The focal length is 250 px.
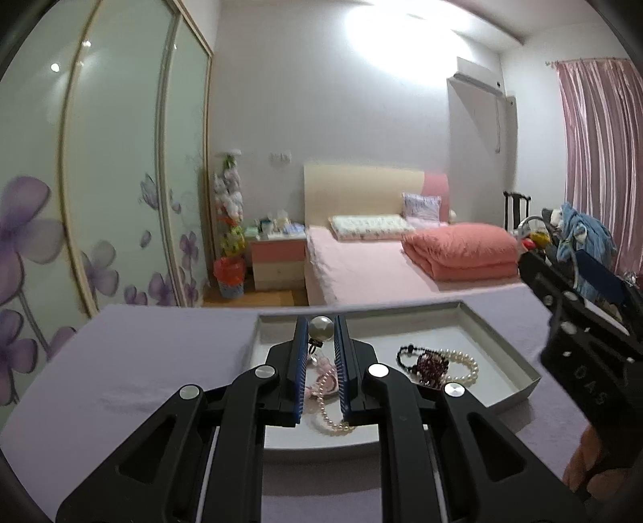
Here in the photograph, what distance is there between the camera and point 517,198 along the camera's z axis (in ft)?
6.40

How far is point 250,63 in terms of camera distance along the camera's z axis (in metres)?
1.68

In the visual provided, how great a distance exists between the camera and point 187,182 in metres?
1.56

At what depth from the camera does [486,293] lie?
1.449ft

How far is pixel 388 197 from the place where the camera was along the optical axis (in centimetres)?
218.2

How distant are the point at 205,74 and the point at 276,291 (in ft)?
6.78

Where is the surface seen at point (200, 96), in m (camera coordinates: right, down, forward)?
(-1.012, -1.383, 1.564)

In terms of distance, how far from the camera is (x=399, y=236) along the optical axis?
6.051 ft

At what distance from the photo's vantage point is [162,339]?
0.997 feet

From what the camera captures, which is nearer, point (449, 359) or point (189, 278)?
point (449, 359)

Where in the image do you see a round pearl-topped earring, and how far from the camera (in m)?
[320, 328], 0.117 m

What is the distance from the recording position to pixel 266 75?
5.724ft

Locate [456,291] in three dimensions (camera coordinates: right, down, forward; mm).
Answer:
(669, 148, 1090)

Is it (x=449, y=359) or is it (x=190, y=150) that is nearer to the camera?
(x=449, y=359)

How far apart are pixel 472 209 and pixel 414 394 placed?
295.2 cm

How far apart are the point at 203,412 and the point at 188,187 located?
6.210ft

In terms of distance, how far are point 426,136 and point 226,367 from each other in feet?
8.43

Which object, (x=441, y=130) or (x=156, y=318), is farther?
(x=441, y=130)

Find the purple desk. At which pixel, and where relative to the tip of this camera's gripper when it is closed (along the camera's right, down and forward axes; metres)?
(133,362), offset (-0.255, 0.103, 0.115)
